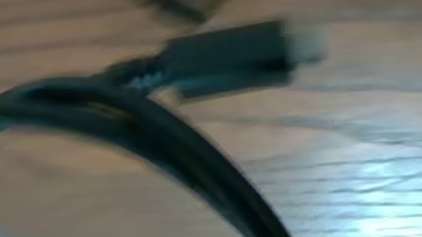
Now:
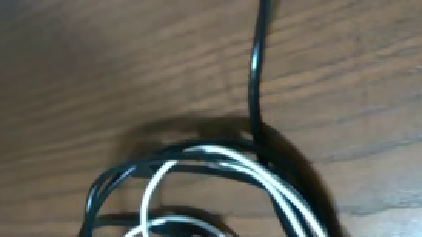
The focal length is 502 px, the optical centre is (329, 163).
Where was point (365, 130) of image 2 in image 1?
out of view
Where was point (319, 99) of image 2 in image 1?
out of view
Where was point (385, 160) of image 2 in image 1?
out of view
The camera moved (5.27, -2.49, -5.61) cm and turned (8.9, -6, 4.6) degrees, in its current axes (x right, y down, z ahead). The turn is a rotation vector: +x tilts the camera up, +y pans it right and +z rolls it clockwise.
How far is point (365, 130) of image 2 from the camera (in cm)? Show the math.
Same point in image 1: out of view, so can't triangulate
Depth by eye ~ 21.6 cm
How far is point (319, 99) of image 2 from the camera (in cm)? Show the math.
Same point in image 1: out of view, so can't triangulate
Depth by eye ~ 22.1 cm
